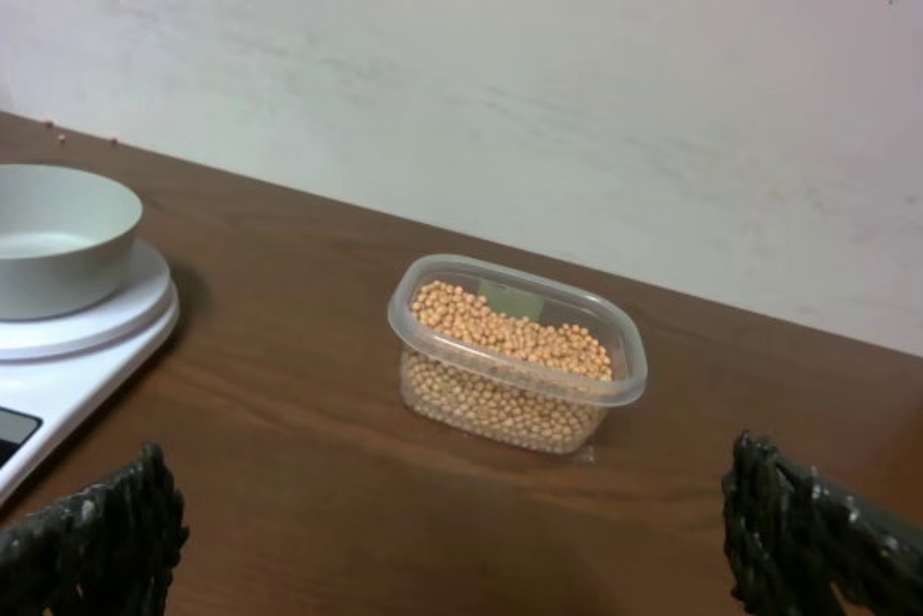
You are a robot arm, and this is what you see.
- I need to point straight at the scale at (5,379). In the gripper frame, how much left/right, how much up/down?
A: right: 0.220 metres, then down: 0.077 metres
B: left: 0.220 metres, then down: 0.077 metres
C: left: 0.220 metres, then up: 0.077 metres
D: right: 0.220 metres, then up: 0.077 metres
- B
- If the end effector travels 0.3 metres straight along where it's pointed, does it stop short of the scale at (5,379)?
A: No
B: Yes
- A
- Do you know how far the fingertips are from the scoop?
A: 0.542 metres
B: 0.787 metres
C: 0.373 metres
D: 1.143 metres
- C
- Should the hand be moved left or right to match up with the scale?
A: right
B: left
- B
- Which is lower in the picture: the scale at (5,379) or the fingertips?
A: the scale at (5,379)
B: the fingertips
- B
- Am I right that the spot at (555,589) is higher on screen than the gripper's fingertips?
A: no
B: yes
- A
